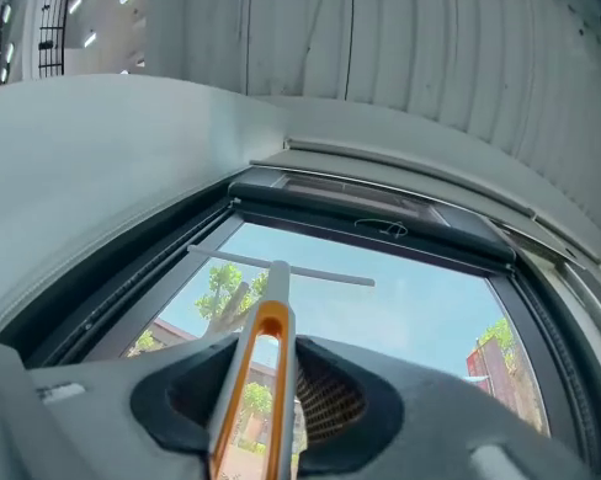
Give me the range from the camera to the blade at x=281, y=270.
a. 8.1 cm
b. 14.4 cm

b

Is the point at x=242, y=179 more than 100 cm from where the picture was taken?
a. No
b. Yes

a

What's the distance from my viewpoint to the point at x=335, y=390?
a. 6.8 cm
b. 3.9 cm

a

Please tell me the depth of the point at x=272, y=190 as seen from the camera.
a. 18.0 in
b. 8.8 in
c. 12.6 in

a

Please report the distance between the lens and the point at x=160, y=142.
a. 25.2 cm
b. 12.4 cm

a

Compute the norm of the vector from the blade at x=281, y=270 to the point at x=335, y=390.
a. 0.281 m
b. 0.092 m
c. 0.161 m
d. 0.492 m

b

